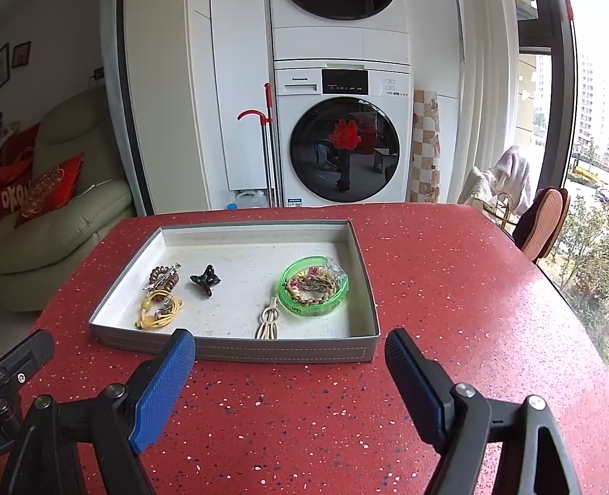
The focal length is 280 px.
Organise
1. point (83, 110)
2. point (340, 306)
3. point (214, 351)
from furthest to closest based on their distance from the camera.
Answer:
point (83, 110) → point (340, 306) → point (214, 351)

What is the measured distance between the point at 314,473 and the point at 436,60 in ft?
5.239

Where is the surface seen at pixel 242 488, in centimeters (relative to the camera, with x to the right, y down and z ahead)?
(-4.1, 16.9, 14.0)

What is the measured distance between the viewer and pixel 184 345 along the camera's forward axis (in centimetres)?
9.8

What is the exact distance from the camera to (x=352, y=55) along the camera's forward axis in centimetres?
96.7

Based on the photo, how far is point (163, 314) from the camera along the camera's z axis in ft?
0.913

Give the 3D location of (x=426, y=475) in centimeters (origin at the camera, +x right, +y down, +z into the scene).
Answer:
(9.3, 16.4, 14.0)

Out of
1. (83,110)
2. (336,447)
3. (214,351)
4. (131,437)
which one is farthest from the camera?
(83,110)

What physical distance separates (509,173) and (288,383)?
2.829ft

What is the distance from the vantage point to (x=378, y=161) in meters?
1.226

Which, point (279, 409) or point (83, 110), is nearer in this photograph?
point (279, 409)

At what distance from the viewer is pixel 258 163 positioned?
1.276 meters

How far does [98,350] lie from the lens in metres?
0.237

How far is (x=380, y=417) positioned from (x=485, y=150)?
112.6cm

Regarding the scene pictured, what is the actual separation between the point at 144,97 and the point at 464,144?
1.301 metres

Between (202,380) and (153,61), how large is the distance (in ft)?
3.376

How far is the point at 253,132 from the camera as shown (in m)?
1.193

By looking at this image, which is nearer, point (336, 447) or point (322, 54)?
point (336, 447)

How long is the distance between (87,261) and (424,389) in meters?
0.526

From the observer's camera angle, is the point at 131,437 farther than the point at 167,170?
No

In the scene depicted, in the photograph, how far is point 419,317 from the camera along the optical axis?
0.919 feet

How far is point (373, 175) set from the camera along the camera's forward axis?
126.3 cm

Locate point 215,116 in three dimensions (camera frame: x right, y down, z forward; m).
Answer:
(-0.382, -0.579, 1.096)
